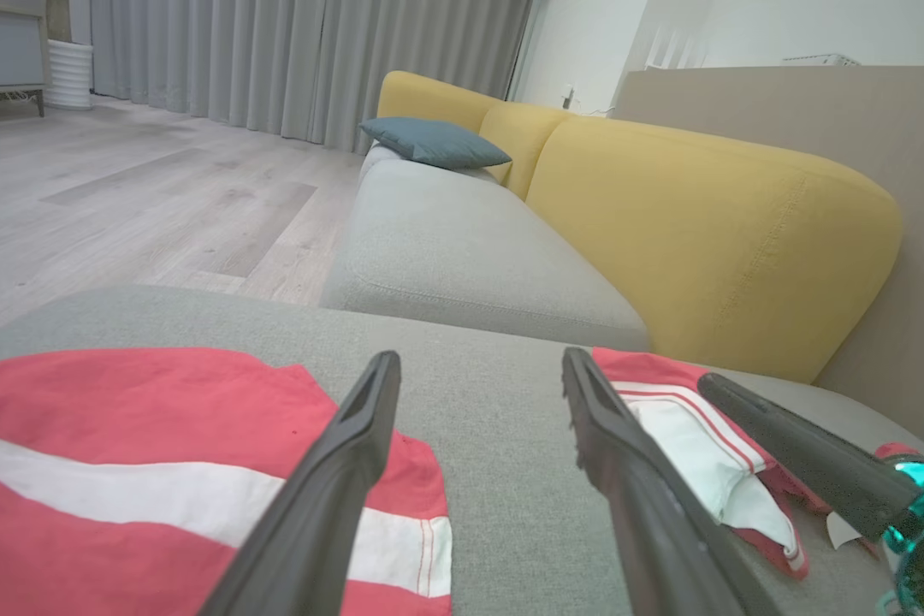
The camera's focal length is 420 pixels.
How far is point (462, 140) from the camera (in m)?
1.704
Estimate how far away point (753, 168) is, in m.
0.674
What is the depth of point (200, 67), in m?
2.954
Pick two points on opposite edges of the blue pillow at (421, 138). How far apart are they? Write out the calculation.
Actual span ~ 64.8 cm
Edge pixels: (360, 124), (510, 160)
Span in the image = sqrt((510 - 360)**2 + (160 - 124)**2) = 154 px
